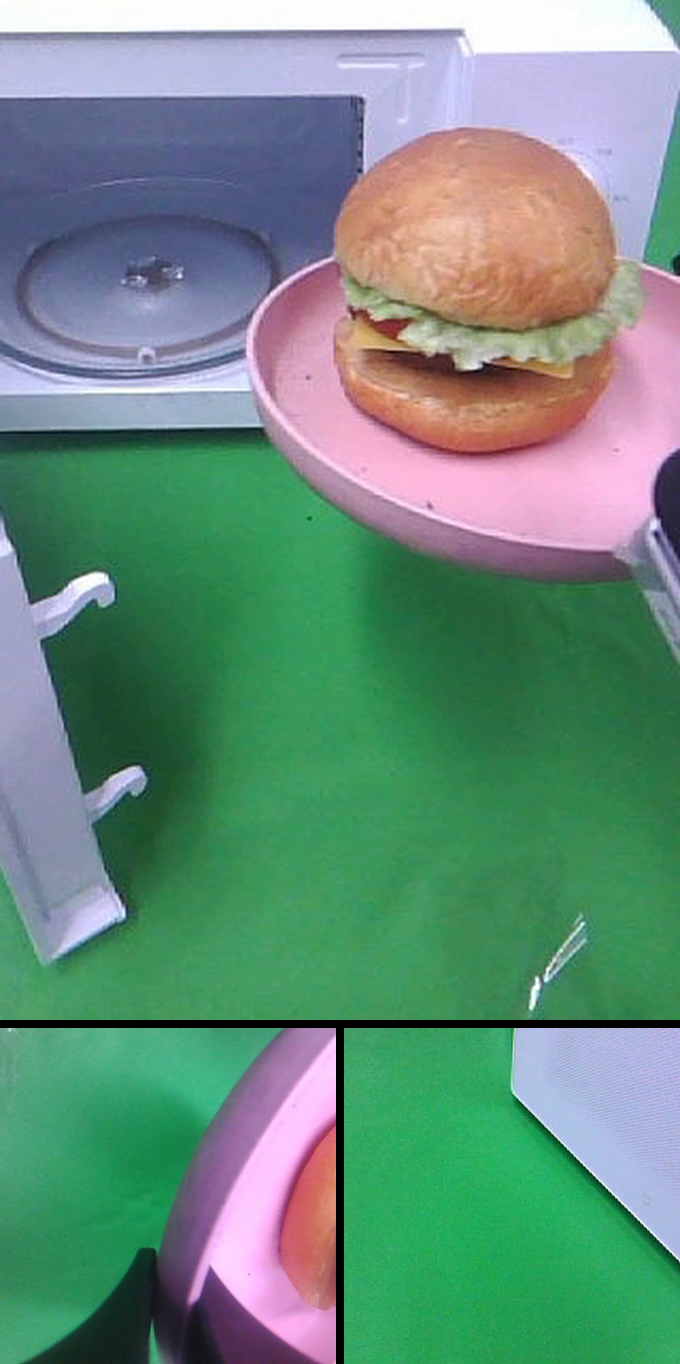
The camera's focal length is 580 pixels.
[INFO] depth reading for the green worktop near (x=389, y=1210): 44.8 cm.
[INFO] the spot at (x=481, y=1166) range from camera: 48.0 cm.
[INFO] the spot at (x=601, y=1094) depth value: 41.7 cm.
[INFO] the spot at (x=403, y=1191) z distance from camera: 46.1 cm.
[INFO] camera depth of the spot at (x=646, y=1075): 37.0 cm.
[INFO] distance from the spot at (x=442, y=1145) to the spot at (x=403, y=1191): 5.9 cm.
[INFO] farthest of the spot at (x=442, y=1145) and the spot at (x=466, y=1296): The spot at (x=442, y=1145).
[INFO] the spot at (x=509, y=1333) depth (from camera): 38.4 cm.
